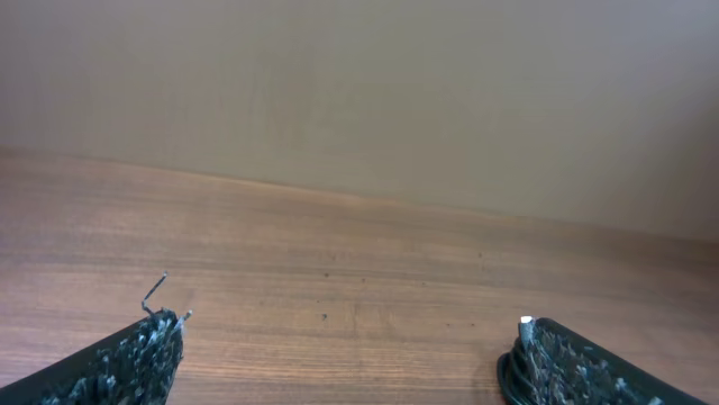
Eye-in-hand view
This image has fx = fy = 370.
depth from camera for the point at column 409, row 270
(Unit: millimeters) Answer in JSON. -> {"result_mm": 475}
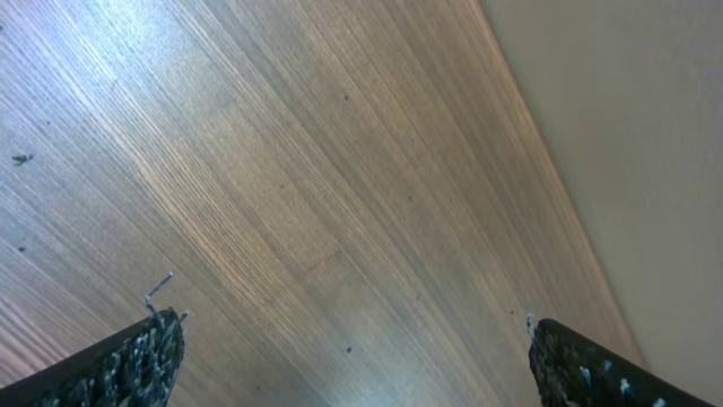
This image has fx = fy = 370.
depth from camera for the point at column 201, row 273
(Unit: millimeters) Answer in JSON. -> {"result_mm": 314}
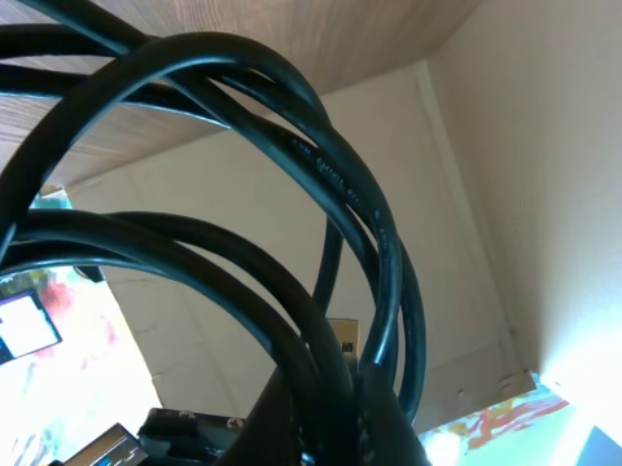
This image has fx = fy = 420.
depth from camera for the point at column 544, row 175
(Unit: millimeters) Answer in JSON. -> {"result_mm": 596}
